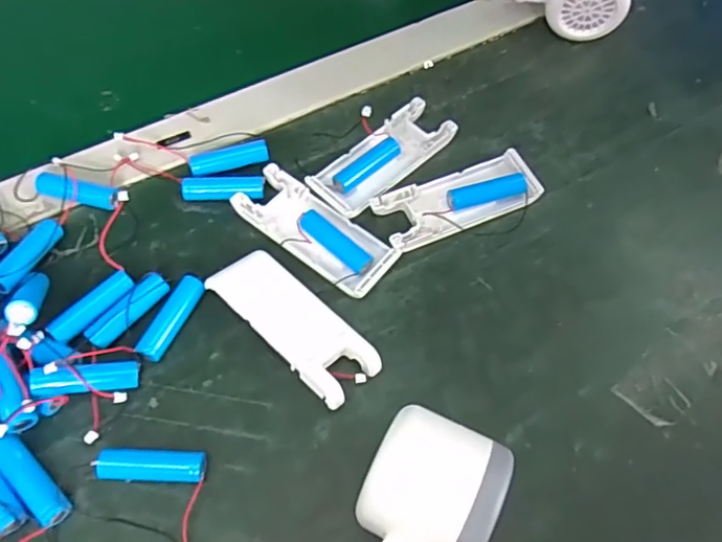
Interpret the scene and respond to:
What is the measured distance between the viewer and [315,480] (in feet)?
0.963

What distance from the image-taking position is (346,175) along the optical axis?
1.235 feet

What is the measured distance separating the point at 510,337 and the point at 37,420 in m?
0.254

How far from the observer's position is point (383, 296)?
0.345 m

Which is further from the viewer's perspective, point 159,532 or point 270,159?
point 270,159

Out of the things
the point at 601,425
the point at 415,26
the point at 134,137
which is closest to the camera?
the point at 601,425

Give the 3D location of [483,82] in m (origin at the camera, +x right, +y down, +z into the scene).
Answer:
(0.091, -0.139, 0.431)

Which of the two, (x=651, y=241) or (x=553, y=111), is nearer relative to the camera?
(x=651, y=241)

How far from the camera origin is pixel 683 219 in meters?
0.375

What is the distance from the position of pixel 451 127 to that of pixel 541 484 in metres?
0.231

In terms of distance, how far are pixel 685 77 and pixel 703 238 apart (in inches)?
5.82

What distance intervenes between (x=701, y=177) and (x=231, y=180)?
1.024 feet

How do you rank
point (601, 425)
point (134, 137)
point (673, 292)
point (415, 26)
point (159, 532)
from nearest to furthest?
point (159, 532), point (601, 425), point (673, 292), point (134, 137), point (415, 26)

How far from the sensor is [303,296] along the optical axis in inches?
13.11

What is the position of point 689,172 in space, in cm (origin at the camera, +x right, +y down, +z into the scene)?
(22.2, -6.7, 39.6)

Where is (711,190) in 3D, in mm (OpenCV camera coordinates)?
(232, -53, 386)

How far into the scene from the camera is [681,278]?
35.2 cm

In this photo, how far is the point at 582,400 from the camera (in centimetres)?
31.7

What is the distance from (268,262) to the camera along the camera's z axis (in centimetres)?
34.4

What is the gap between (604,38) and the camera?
44.6 centimetres

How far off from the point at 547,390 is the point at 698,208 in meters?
0.171

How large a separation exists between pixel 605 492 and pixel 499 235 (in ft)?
0.512

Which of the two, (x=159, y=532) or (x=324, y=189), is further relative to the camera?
(x=324, y=189)
